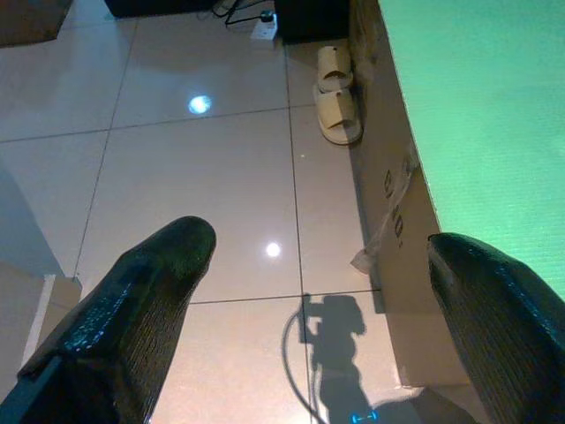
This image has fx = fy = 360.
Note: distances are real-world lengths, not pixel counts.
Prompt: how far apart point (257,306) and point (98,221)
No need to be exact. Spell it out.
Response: four hundred seventy-two millimetres

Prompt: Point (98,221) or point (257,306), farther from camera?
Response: point (98,221)

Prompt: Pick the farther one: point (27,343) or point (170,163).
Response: point (170,163)

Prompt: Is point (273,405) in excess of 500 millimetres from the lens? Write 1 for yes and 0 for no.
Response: 1

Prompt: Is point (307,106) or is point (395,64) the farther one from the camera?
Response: point (307,106)

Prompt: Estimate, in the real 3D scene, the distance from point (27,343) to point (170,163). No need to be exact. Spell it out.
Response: five hundred six millimetres

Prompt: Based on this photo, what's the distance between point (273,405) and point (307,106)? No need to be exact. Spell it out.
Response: seven hundred thirty-eight millimetres

